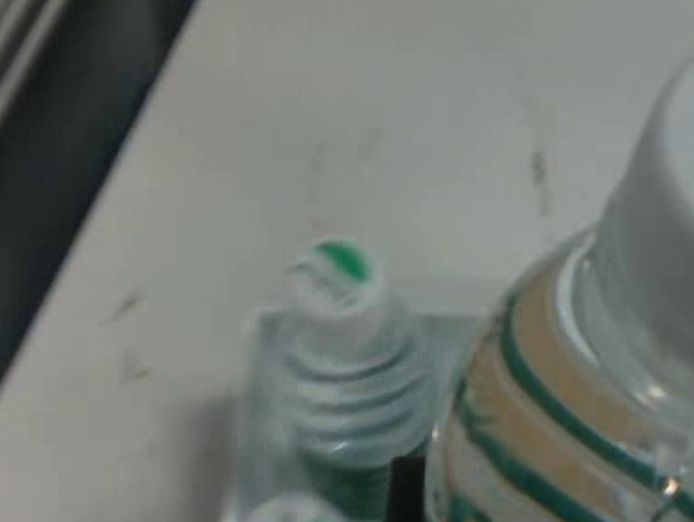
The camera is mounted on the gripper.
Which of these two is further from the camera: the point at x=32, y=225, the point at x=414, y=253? point at x=32, y=225
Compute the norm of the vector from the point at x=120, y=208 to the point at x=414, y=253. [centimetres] 15.4
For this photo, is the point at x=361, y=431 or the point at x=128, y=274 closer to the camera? point at x=361, y=431
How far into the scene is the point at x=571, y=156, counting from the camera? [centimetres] 59.2
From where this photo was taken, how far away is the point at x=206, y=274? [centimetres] 56.6
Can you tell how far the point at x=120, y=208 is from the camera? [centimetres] 59.2
